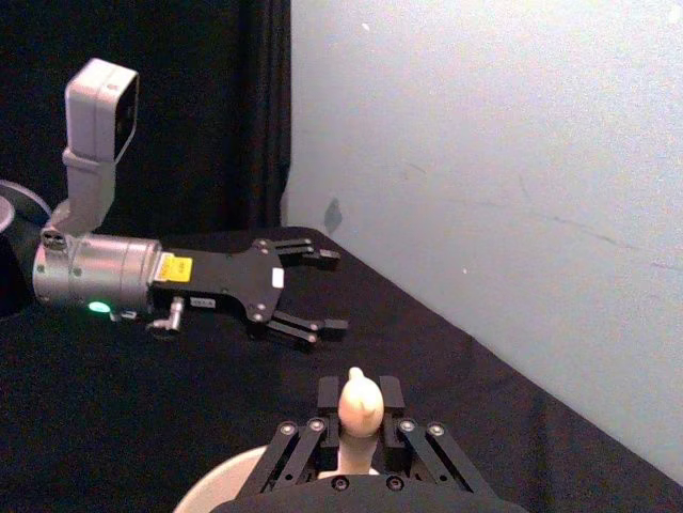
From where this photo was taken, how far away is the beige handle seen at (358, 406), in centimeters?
14.1 centimeters
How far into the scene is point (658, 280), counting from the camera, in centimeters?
35.4 centimeters
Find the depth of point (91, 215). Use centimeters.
26.8 centimeters
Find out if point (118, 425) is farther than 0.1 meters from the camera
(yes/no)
yes
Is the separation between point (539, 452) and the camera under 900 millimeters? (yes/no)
yes
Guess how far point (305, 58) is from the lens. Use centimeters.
82.2 centimeters
